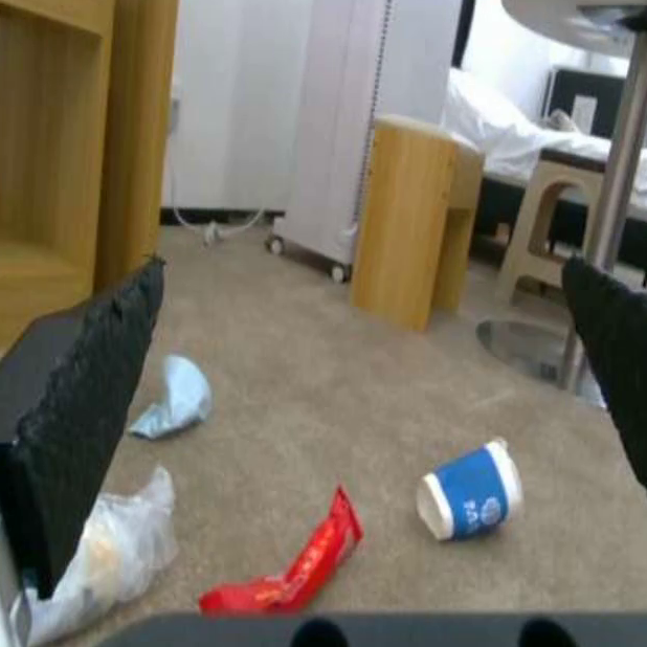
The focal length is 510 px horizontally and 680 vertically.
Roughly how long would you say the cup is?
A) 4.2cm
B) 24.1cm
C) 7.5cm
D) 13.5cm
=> D
